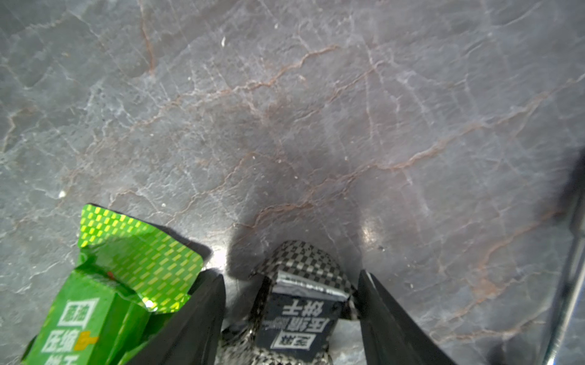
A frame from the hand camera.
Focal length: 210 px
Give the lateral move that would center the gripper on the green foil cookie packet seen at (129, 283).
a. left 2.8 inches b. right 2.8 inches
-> a
